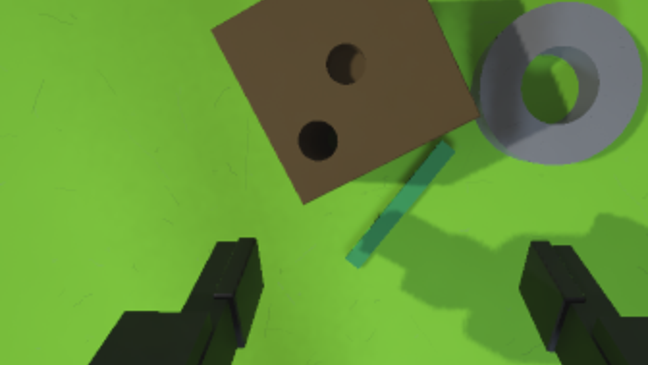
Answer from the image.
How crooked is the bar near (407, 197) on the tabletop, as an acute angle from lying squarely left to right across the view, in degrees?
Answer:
52
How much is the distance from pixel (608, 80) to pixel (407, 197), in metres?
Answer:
0.097
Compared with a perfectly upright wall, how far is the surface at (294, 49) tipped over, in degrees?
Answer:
90
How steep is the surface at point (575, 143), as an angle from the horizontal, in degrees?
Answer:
0
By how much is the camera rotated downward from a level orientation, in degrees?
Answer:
80
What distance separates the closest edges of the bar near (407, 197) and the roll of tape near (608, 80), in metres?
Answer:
0.015
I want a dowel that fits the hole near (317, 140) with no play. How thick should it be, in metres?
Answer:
0.013
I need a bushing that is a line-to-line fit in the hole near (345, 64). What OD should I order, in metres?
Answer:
0.012
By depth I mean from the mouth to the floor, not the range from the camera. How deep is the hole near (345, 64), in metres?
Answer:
0.009
